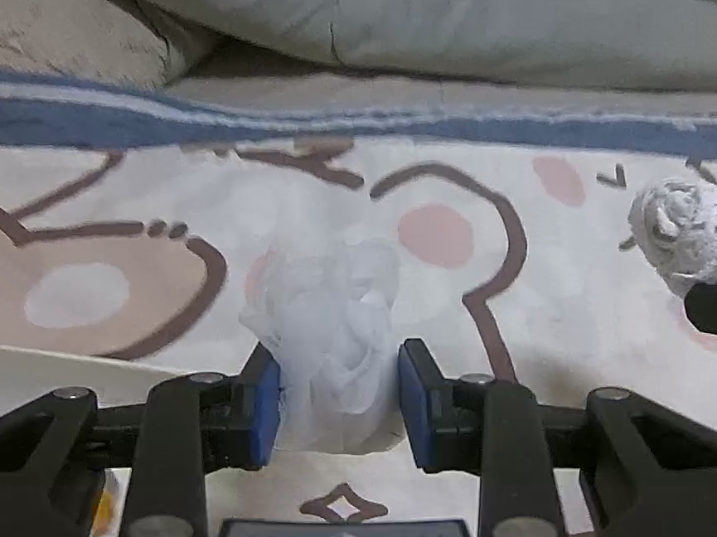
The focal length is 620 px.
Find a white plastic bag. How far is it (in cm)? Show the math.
Position in the image: (318, 307)
Edge pixels: (267, 348), (397, 346)
Size in pixels = sqrt((397 - 267)^2 + (348 - 346)^2) = 130 px
Real size: about 3.0 cm
Depth = focal length * real size / size in pixels = 620 * 3.0 / 130 = 14.3 cm
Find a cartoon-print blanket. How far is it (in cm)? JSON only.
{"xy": [120, 255], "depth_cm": 35.8}
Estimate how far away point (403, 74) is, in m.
0.586
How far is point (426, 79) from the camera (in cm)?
58.0
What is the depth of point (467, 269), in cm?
35.8
